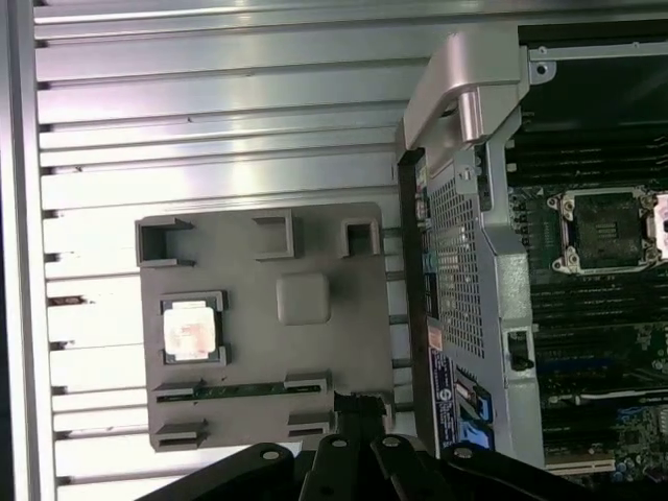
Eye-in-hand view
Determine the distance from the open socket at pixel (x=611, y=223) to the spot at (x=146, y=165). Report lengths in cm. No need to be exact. Close to 42 cm.
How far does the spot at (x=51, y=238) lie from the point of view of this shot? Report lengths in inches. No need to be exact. Estimated at 15 in.
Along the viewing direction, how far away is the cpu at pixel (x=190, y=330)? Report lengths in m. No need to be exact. Close to 0.35 m.
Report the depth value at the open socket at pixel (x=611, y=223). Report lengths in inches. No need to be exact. Somewhere near 14 in.
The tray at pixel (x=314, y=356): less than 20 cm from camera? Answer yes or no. no
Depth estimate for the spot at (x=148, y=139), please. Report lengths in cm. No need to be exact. Around 38 cm.
